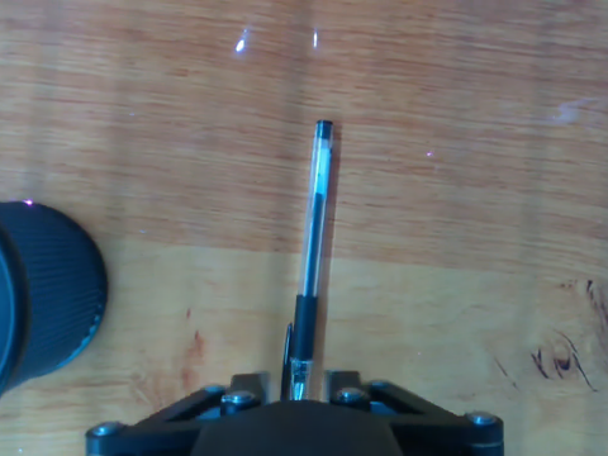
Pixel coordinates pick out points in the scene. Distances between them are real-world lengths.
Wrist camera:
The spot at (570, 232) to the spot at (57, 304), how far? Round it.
22 cm.
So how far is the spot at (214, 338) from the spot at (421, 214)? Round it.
11 cm.
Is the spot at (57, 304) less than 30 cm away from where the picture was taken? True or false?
True.
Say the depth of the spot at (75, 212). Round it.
27 cm.
